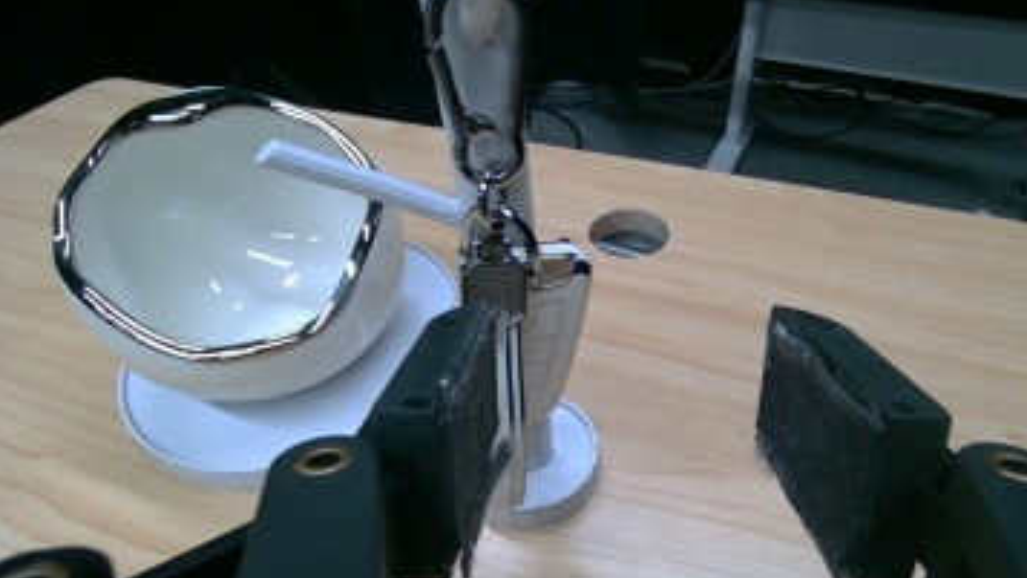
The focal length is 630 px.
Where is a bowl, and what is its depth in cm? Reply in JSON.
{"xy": [231, 263], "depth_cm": 30.7}
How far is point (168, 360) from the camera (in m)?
0.232
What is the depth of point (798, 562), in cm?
23.9
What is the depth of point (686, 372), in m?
0.308
